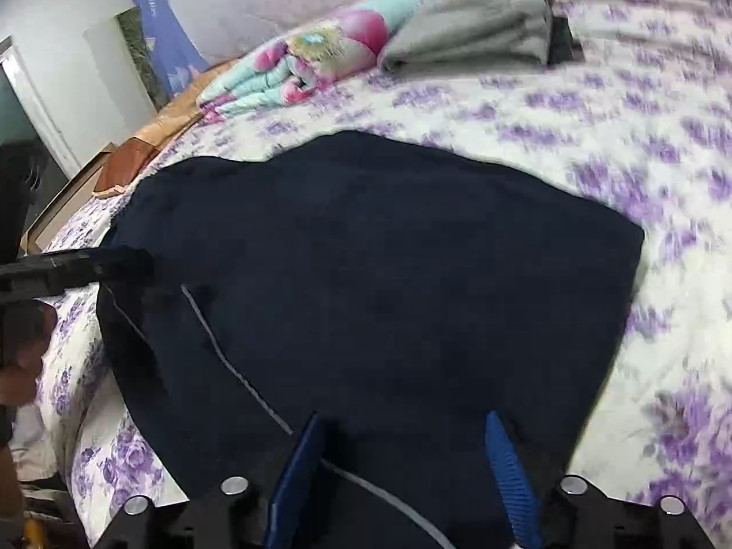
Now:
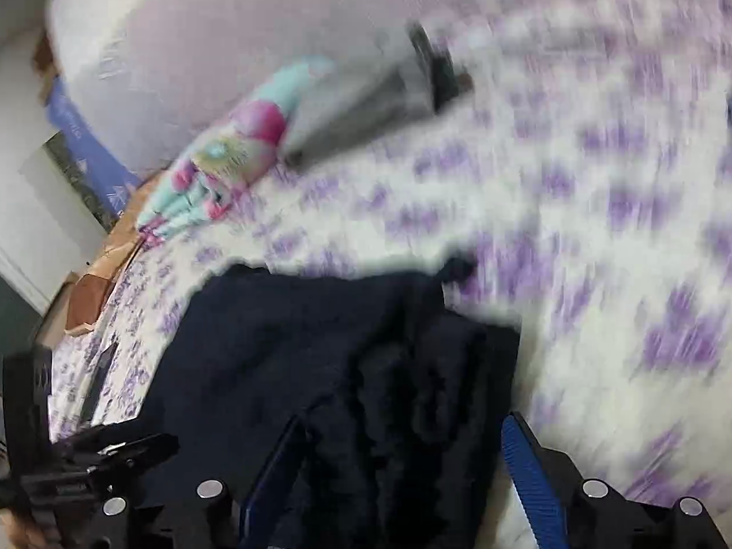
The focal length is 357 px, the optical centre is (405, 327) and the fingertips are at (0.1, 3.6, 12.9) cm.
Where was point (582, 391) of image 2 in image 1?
[688, 314]
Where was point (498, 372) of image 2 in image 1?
[624, 258]
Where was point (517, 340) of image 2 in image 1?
[642, 239]
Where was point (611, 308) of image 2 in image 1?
[712, 256]
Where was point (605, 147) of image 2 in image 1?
[707, 141]
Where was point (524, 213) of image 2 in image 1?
[635, 161]
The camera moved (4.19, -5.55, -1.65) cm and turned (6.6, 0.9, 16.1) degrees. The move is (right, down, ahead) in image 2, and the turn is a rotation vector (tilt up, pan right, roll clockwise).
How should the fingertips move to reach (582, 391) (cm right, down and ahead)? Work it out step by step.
In image 1: (688, 314)
Lens distortion: too large to triangulate
Estimated depth ≈ 14.2 cm
Right of the camera ≈ 7.8 cm
Down from the camera ≈ 2.8 cm
Offset = (right, down, depth) − fingertips = (7.8, 2.8, 14.2) − (0.1, 3.6, 12.9) = (7.7, -0.8, 1.3) cm
Between the fingers? no
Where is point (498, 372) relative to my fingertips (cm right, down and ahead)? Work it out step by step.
In image 1: (624, 258)
Lens distortion: too large to triangulate
Estimated depth ≈ 15.1 cm
Right of the camera = (x − centre x) × depth / focal length = (498 − 405) × 15.1 / 357 = 3.9 cm
Down from the camera = (y − centre y) × depth / focal length = (372 − 327) × 15.1 / 357 = 1.9 cm
Offset = (right, down, depth) − fingertips = (3.9, 1.9, 15.1) − (0.1, 3.6, 12.9) = (3.8, -1.7, 2.2) cm
Between the fingers? no
